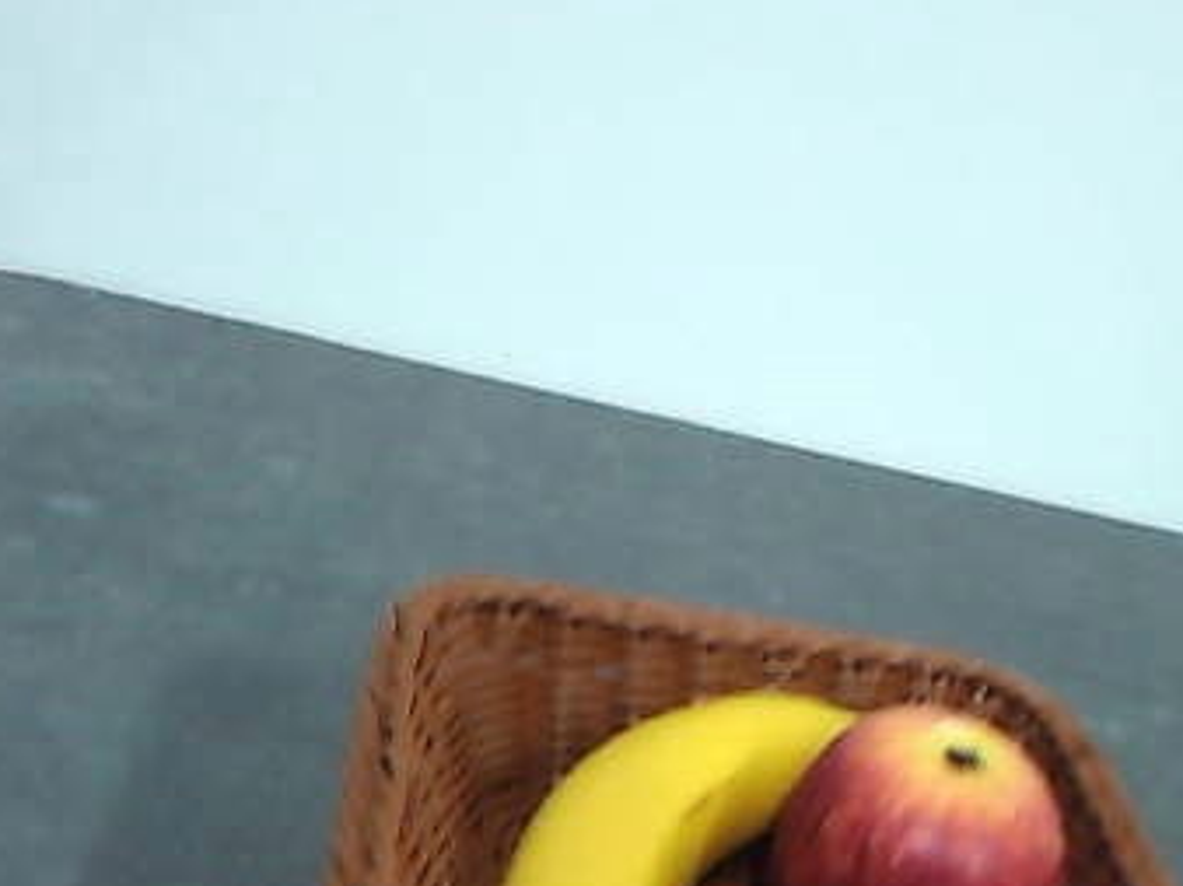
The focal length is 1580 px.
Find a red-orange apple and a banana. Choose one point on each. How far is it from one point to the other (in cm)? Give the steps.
Red-orange apple: pixel (922, 817), depth ~ 36.7 cm
Banana: pixel (694, 782), depth ~ 39.2 cm
Difference across the image ~ 5.3 cm
Depth difference = 39.2 - 36.7 = 2.5 cm
Distance = sqrt(difference across the image**2 + depth difference**2) = sqrt(5.3**2 + 2.5**2) = 5.9 cm
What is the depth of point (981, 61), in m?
0.69
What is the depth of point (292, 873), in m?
0.40
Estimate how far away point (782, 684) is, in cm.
44.7
